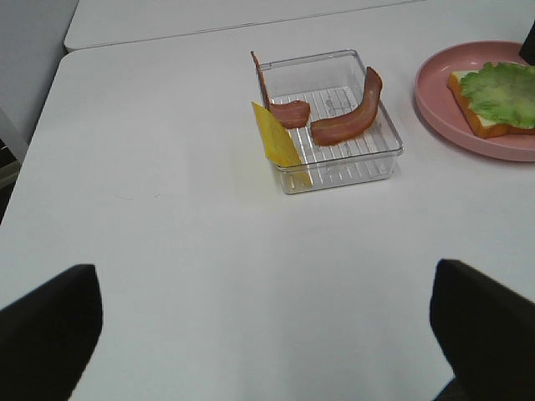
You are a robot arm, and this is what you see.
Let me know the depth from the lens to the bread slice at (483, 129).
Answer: I'd say 0.462 metres.
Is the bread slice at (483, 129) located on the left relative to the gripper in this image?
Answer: no
